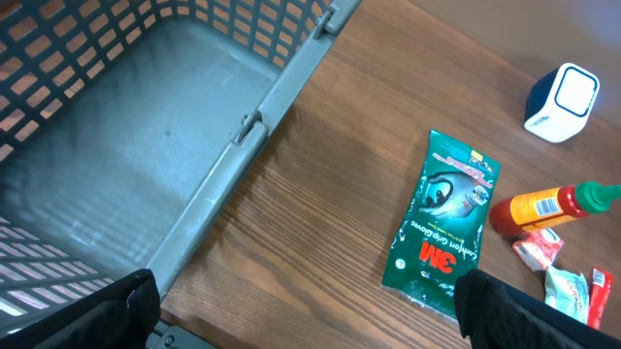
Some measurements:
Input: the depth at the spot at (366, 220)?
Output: About 47.8 centimeters
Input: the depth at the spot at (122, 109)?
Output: About 41.8 centimeters
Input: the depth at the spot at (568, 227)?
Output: About 56.6 centimeters
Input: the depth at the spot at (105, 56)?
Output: About 40.8 centimeters
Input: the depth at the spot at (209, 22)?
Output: About 47.1 centimeters
